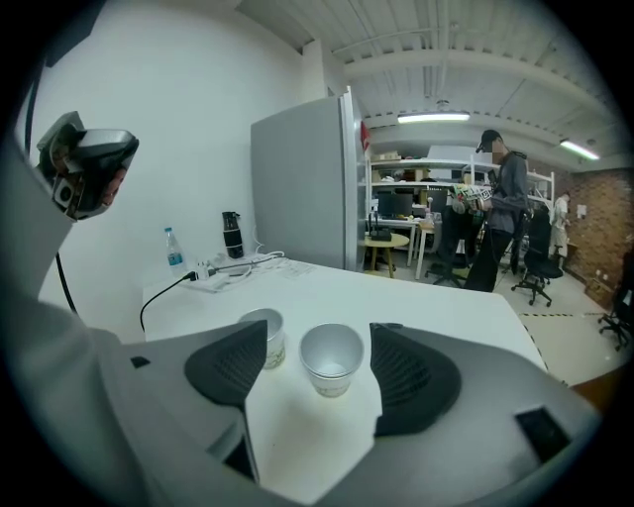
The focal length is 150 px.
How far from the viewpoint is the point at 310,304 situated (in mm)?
383

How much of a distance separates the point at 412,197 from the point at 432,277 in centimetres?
146.5

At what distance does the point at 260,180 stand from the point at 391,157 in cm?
278.3

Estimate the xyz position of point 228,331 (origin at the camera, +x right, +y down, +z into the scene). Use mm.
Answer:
(-46, 42, 64)

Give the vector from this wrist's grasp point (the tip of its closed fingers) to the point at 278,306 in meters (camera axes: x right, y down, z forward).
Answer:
(-0.095, 0.099, 0.271)

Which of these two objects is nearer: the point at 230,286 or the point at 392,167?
the point at 230,286

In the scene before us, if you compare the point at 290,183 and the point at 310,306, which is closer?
the point at 310,306

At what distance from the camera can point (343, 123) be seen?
0.490 metres

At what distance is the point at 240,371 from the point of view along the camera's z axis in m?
0.060

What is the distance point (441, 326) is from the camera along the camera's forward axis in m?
0.254

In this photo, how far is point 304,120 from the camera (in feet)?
1.786

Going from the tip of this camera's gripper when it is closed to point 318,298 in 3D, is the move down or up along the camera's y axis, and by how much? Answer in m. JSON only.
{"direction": "down", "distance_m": 0.085}

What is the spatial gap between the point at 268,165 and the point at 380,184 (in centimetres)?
267.7

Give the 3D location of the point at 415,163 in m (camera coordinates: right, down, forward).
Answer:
(1.911, -1.667, 2.361)

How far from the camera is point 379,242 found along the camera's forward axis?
1.202m

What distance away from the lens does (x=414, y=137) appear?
238.5 centimetres

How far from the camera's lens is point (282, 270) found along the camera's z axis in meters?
0.589

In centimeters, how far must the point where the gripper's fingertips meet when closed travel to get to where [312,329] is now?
10.0

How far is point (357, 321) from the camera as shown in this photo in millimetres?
311

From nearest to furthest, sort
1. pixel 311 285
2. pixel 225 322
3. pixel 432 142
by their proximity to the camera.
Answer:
pixel 225 322 → pixel 311 285 → pixel 432 142

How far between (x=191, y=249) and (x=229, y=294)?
40.3cm

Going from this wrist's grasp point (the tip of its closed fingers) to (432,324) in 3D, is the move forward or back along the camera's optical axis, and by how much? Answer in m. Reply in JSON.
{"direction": "forward", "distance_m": 0.160}

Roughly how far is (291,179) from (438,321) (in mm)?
741

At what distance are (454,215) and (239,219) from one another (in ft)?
6.435

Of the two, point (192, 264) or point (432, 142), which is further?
point (432, 142)

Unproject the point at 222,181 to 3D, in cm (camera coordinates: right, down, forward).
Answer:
(-51.1, -36.6, 68.5)

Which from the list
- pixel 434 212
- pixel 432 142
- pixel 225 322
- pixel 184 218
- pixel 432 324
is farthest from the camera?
pixel 432 142
